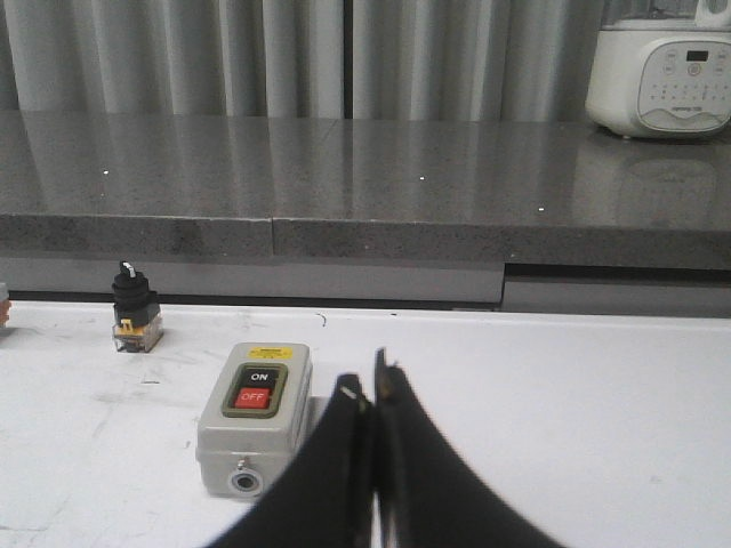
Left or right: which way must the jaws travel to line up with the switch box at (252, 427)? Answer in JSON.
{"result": "left"}
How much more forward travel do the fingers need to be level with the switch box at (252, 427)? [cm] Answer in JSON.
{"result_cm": 16.9}
